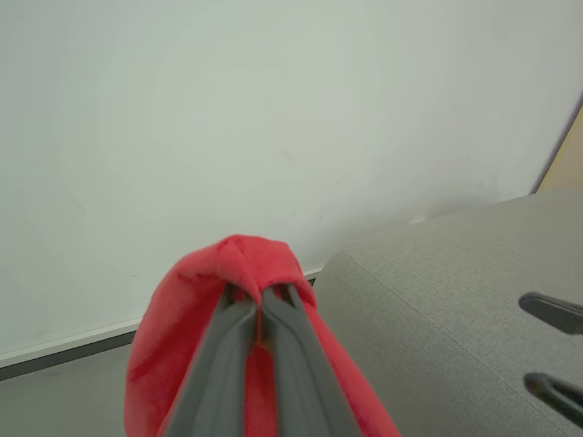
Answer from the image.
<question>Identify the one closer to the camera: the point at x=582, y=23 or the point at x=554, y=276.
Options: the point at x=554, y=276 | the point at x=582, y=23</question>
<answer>the point at x=554, y=276</answer>
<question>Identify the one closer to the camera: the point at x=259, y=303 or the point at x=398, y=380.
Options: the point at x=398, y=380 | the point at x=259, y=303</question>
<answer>the point at x=259, y=303</answer>
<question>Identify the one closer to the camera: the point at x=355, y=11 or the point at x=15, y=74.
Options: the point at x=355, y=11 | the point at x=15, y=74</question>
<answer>the point at x=15, y=74</answer>
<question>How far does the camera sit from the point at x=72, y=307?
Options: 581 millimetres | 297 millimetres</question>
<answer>581 millimetres</answer>
